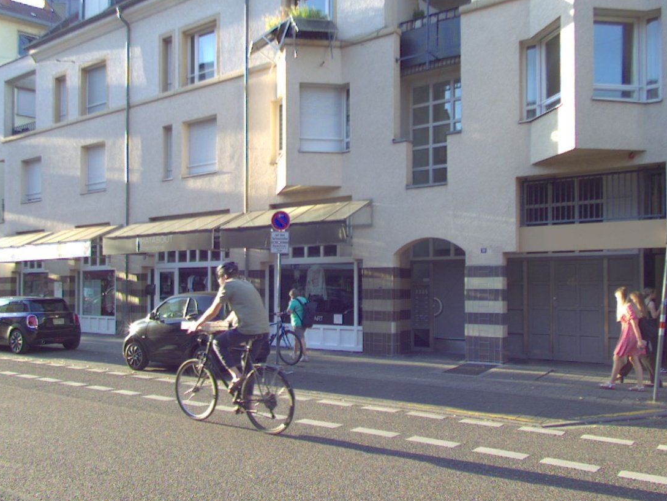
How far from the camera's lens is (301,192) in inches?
622

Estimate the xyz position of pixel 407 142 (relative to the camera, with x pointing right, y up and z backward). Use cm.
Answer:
(167, 239, -1437)

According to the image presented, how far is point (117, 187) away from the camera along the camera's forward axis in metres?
19.8

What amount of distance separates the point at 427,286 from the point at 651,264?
15.6 feet

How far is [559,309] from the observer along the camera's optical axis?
45.2 feet

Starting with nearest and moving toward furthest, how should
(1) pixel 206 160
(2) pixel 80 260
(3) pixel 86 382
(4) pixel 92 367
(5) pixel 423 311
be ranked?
(3) pixel 86 382, (4) pixel 92 367, (5) pixel 423 311, (1) pixel 206 160, (2) pixel 80 260

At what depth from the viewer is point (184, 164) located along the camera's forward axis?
1835cm

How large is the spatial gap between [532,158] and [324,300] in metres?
5.96

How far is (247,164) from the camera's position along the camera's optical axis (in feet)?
54.9

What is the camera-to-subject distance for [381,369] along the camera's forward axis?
487 inches

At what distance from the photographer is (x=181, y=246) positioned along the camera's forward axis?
1621 cm

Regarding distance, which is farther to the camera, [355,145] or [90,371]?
[355,145]

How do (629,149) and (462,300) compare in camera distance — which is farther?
(462,300)

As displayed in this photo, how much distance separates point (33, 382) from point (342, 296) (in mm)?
15765

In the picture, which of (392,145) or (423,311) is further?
(423,311)

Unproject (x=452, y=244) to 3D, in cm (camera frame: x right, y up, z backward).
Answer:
(317, 15, -1676)

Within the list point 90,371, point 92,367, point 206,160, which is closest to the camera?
point 90,371

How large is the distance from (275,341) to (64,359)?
9561 mm

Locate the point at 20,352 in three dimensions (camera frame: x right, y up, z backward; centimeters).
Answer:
(-777, -245, -1446)

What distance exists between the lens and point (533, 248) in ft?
42.2

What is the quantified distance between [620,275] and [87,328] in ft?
54.2

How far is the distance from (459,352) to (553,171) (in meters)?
4.74

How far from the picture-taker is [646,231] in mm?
11833
